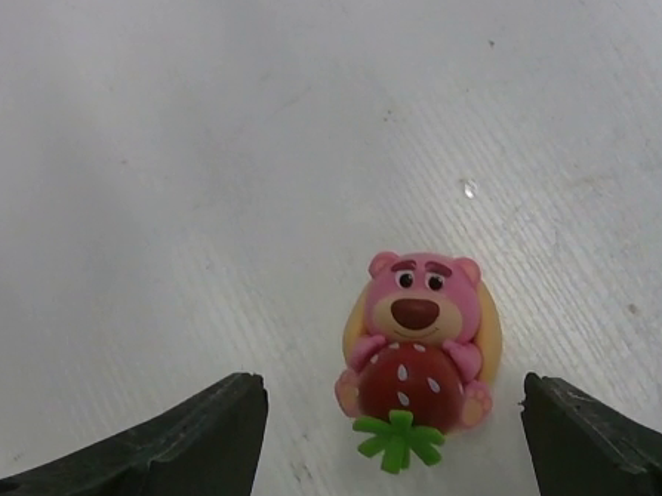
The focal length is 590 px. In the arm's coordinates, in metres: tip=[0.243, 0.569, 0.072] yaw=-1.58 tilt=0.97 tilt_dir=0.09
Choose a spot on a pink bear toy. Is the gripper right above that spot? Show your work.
Pink bear toy: at (421, 299)
Spot straight below the gripper: (390, 363)
Error right in the image ~ 0.007 m
Error up in the image ~ 0.019 m
Image right, in the arm's axes = (cos(yaw), sin(yaw)) = (cos(-1.58), sin(-1.58)) = (-0.009, -1.000)
Image up, in the arm's axes = (-sin(yaw), cos(yaw)) = (1.000, -0.009)
Move = error right * image right + error up * image up = 0.007 * (-0.009, -1.000) + 0.019 * (1.000, -0.009) = (0.019, -0.007) m
Target = tip + move = (0.243, 0.569) + (0.019, -0.007) = (0.262, 0.562) m
Length of the move = sqrt(0.019**2 + (-0.007)**2) = 0.02025 m
Lined up (within 0.02 m)? 0.02025 >= 0.02, so no
